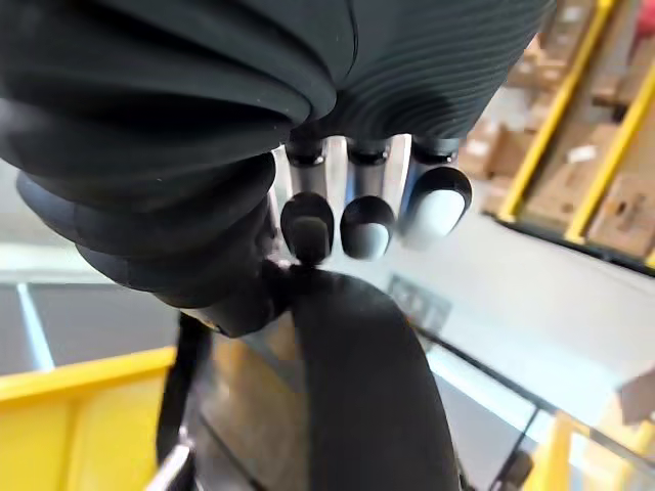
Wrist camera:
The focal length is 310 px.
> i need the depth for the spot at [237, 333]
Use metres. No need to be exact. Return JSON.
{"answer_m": 0.11}
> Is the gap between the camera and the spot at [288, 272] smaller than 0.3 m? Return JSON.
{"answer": true}
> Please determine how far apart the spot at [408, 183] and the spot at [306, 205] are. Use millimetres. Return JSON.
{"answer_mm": 43}
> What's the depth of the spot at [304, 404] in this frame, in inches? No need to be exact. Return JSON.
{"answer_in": 4}
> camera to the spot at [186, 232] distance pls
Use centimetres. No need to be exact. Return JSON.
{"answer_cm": 7}
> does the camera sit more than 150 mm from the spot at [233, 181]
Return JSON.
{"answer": false}
